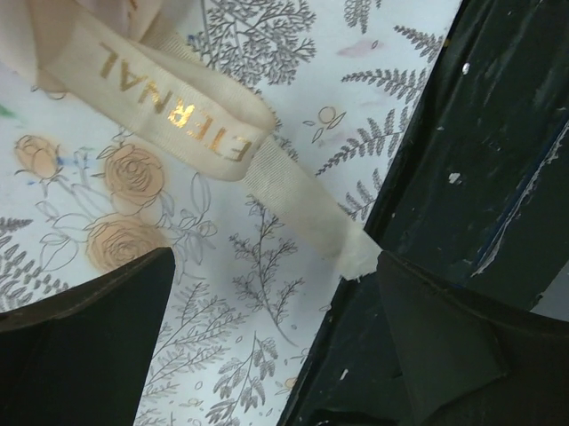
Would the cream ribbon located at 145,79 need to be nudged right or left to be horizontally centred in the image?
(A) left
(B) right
(B) right
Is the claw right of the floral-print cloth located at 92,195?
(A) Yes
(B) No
(A) Yes
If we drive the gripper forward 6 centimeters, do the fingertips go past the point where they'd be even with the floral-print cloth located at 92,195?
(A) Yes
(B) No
(A) Yes
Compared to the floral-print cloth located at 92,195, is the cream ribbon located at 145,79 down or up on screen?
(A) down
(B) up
(B) up
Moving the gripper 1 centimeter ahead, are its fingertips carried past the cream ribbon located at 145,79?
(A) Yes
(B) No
(B) No
